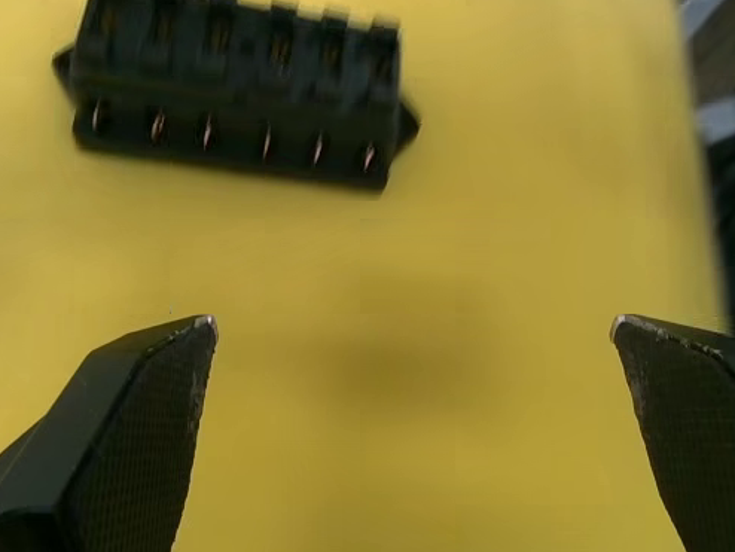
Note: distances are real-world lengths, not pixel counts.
How far is the spot at column 17, row 447 from the spot at column 189, row 360?
Answer:
3.0 cm.
Work out how far the spot at column 378, row 91 is from the camera's viewpoint.
Answer:
17.5 cm.
From this vantage point, how far off is the spot at column 189, row 360?
Answer:
8.8 cm.
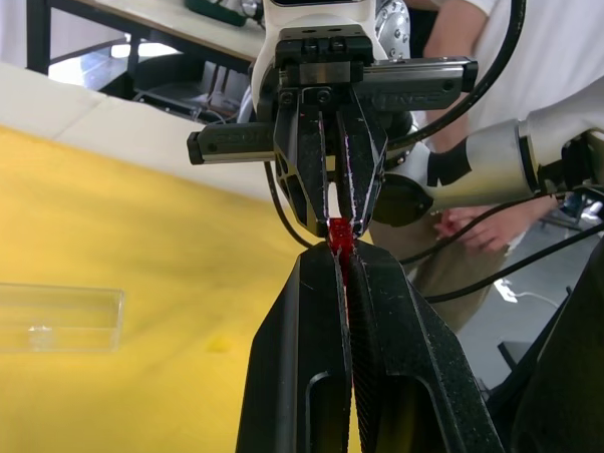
How far is the spot at column 134, row 167 from the spot at column 427, row 93?
Answer:
39.7 cm.
Work out how far the spot at column 466, row 149 is from the camera's viewpoint.
Answer:
32.0 cm.
From this vantage point, how far off is the spot at column 95, row 120?
Answer:
56.5 cm.
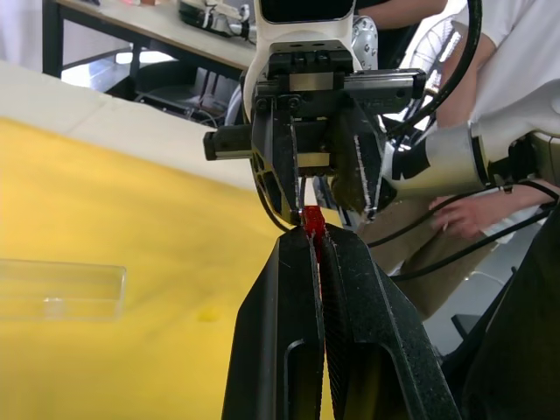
How far is the spot at column 519, row 30 from the spot at column 349, row 295?
Answer:
91.9 cm.
Work out how far the spot at column 349, row 295 is from the camera's viewpoint.
Answer:
6.6 cm.
From this vantage point, how far off is the spot at column 206, row 292?
Answer:
32.3 cm.
